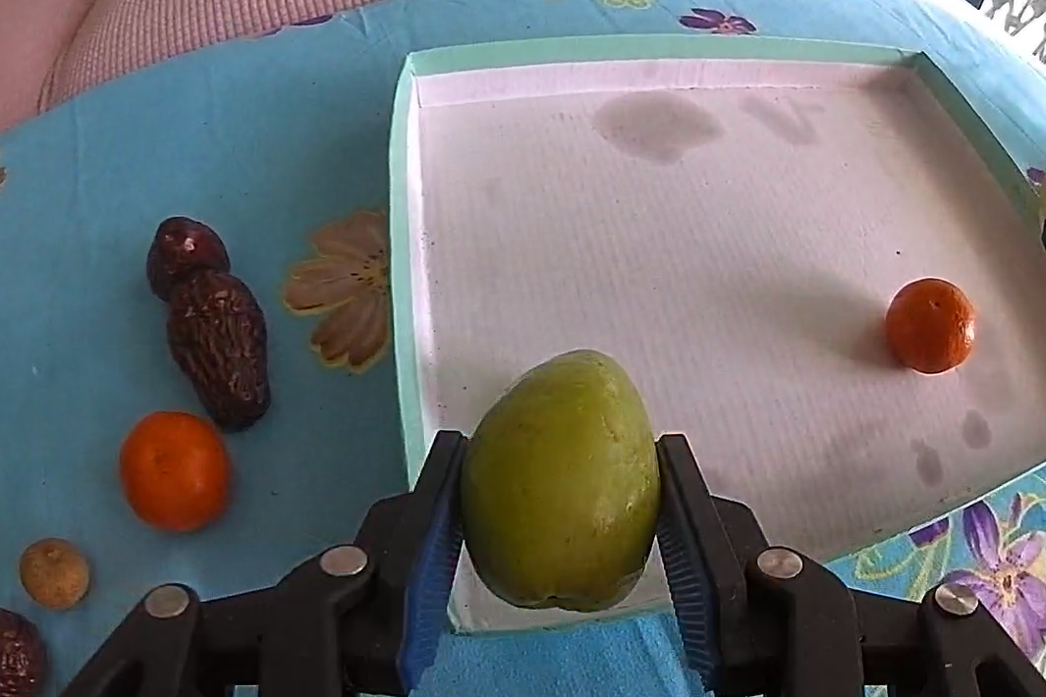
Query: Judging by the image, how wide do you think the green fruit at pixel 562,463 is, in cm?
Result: 3.5
